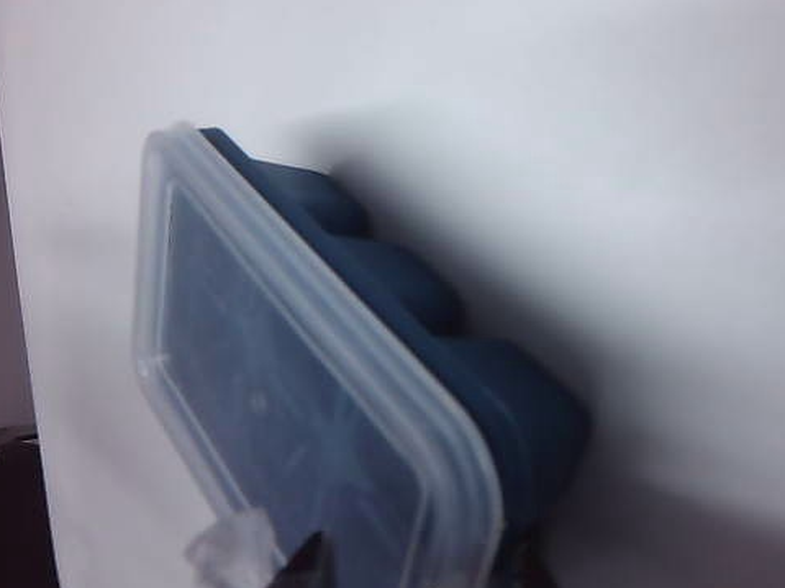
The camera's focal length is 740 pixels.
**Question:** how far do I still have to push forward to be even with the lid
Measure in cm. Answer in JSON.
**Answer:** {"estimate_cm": 3.1}

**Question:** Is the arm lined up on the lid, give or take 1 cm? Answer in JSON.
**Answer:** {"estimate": false}

